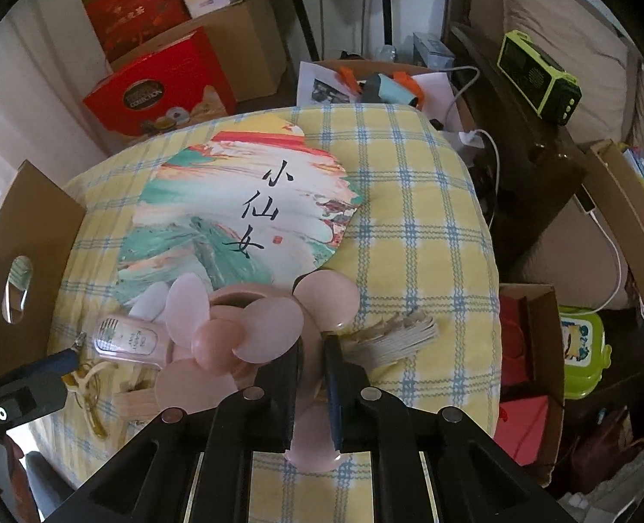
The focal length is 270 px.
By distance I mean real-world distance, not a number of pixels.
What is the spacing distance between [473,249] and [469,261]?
0.033 feet

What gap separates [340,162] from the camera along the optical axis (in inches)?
7.61

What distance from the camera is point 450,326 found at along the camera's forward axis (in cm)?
13.5

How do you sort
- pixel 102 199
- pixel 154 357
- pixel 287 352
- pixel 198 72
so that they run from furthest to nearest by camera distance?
pixel 198 72 > pixel 102 199 > pixel 154 357 > pixel 287 352

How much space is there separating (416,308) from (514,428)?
356 millimetres

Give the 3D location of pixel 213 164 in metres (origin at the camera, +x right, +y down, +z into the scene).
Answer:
(-0.093, -0.086, 0.207)

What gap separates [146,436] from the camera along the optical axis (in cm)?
4.7

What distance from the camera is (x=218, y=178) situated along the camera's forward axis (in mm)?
199

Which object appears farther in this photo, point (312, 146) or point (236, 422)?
point (312, 146)

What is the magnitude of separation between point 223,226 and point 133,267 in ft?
0.289

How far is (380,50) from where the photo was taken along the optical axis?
0.684 m

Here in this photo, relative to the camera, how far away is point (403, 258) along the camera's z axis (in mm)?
156

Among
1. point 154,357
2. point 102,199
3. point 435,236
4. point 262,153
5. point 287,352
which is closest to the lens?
point 287,352

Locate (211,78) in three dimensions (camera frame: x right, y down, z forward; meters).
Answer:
(-0.218, -0.377, 0.412)

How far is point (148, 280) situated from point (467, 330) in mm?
220

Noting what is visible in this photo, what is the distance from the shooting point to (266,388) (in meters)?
0.078

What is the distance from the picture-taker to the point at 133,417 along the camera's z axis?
0.122m

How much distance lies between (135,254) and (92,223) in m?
0.111

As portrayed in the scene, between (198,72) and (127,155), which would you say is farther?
(198,72)

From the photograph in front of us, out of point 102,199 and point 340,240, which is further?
point 102,199

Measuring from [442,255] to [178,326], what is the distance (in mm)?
153

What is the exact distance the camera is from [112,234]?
7.82 inches

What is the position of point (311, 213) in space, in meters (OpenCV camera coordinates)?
(-0.007, -0.032, 0.172)
